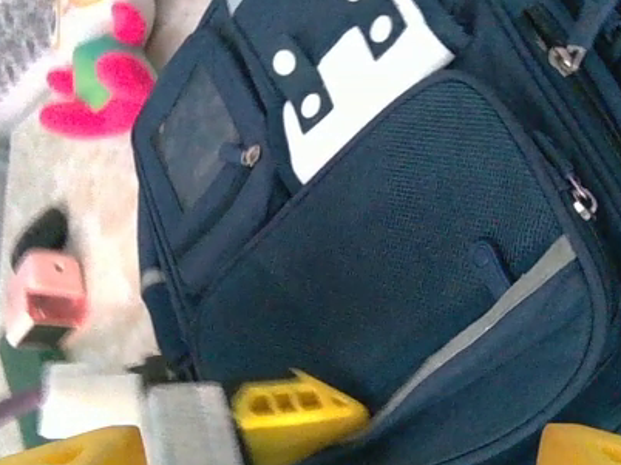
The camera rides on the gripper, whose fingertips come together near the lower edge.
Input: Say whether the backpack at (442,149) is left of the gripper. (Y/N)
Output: N.
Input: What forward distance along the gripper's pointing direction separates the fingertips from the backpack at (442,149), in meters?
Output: Close to 0.193 m.
